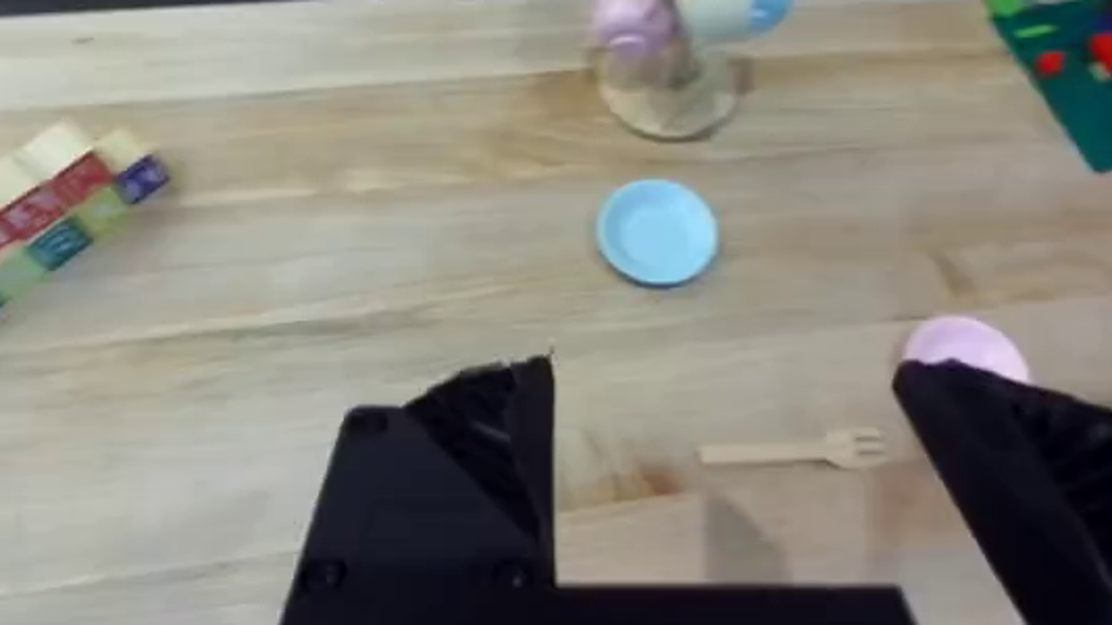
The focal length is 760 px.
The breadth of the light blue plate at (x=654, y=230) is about 8.2 cm.
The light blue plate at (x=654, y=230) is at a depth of 50.9 cm.
